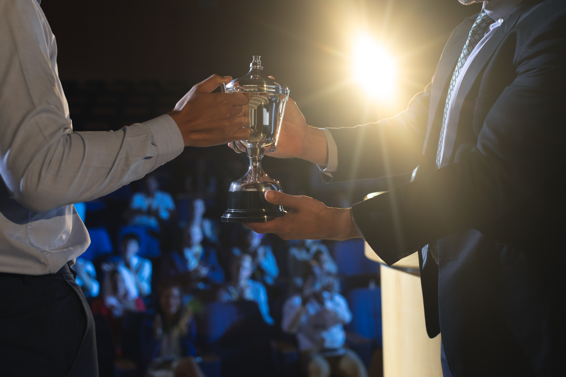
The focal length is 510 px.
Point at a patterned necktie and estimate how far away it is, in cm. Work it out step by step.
Position in the image: (462, 59)
Opposite edges: (436, 166), (483, 12)
Apparent size = √((483 - 436)² + (166 - 12)²) = 161 px
Physical size ≈ 30.1 cm
Distance from the camera = focal length · physical size / apparent size = 510 · 30.1 / 161 = 95.3 cm
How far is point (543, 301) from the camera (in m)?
0.74
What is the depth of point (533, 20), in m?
0.77
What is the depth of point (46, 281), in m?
0.72
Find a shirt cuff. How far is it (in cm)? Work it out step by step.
Position in the image: (166, 138)
Opposite edges: (160, 116), (171, 159)
Apparent size = √((171 - 160)² + (159 - 116)²) = 44 px
Physical size ≈ 6.4 cm
Distance from the camera = focal length · physical size / apparent size = 510 · 6.4 / 44 = 74.2 cm
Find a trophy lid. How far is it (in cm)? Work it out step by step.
Position in the image: (257, 81)
Opposite edges: (230, 81), (286, 85)
Apparent size = √((286 - 230)² + (85 - 81)²) = 56 px
Physical size ≈ 10.0 cm
Distance from the camera = focal length · physical size / apparent size = 510 · 10.0 / 56 = 91.1 cm
